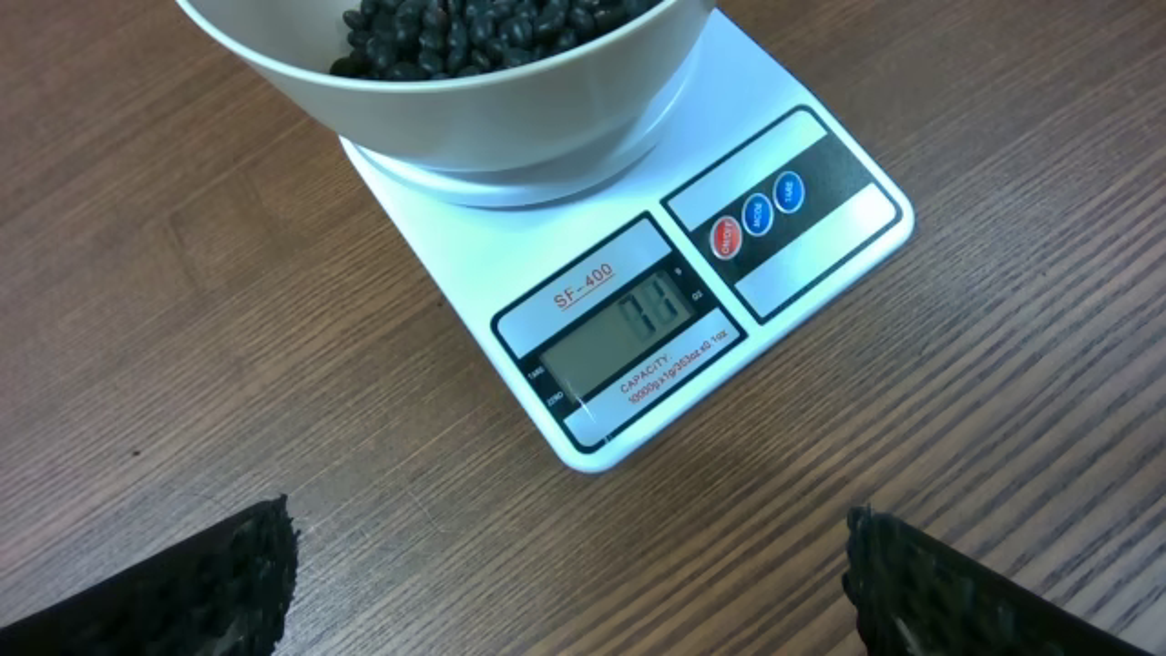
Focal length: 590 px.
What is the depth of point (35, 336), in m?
0.233
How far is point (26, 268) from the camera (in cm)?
24.3
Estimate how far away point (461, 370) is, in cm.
21.7
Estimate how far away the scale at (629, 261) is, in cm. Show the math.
True size ≈ 14.9 cm
Edge pixels: (460, 316), (791, 77)
Size in the image = √((791 − 460)² + (316 − 77)²) = 408 px
Depth = focal length × true size / size in the image = 590 × 14.9 / 408 = 21.5 cm
